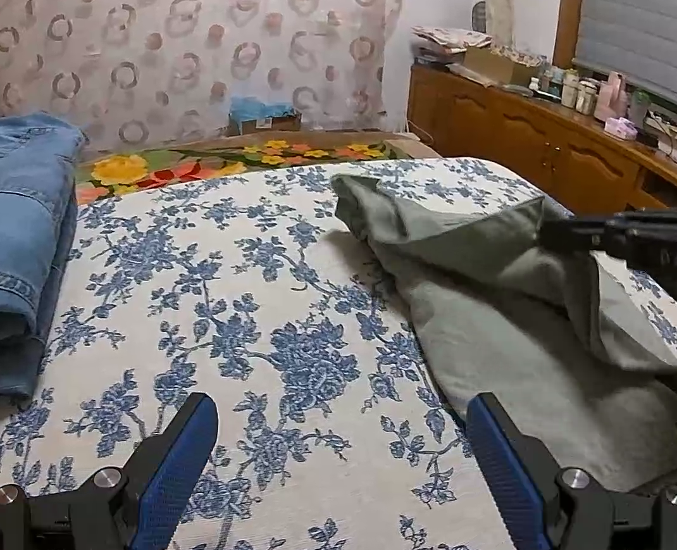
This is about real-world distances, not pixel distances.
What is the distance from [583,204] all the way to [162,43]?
1997mm

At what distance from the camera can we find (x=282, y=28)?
67.64 inches

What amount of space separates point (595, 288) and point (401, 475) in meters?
0.147

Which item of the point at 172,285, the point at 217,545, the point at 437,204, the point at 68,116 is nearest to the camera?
the point at 217,545

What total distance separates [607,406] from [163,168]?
125.4cm

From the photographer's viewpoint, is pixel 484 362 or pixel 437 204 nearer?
pixel 484 362

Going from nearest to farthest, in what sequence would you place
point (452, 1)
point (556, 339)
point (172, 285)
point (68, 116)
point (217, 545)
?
point (217, 545) → point (556, 339) → point (172, 285) → point (68, 116) → point (452, 1)

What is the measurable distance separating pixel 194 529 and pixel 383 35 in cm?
227.2

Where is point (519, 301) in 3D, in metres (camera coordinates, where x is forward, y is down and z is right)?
(0.240, 0.016, 0.120)

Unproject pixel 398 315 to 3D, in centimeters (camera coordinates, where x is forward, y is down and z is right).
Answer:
(25.0, 2.6, 3.9)

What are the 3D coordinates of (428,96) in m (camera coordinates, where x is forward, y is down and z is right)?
(1.993, -1.002, 0.494)

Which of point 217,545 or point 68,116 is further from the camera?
point 68,116

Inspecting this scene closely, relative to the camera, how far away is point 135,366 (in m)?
0.201

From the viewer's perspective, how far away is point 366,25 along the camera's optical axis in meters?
1.807

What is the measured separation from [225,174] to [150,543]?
1130 mm

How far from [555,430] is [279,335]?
0.168m

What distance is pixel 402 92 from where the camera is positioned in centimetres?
212.0

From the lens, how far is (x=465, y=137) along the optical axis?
5.919 feet

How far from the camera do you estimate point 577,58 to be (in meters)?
1.480

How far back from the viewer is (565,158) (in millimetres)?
1273

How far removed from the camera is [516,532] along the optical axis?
0.210 feet

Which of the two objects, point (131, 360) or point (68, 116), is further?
point (68, 116)

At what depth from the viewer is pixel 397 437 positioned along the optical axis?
179mm
